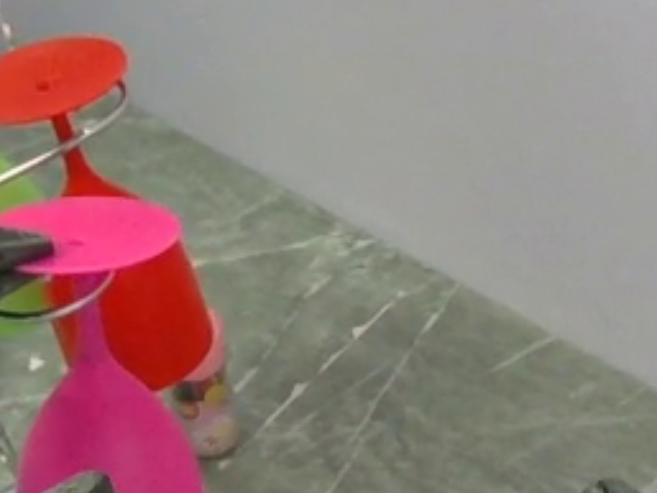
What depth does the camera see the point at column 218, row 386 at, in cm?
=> 67.1 centimeters, roughly.
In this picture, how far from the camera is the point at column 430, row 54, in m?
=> It's about 0.711 meters away.
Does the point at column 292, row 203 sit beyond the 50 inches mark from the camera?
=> No
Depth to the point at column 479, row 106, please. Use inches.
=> Somewhere near 27.8 inches.
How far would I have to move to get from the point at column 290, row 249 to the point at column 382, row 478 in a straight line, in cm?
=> I get 24.2 centimeters.
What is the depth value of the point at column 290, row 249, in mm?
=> It's about 865 millimeters away.
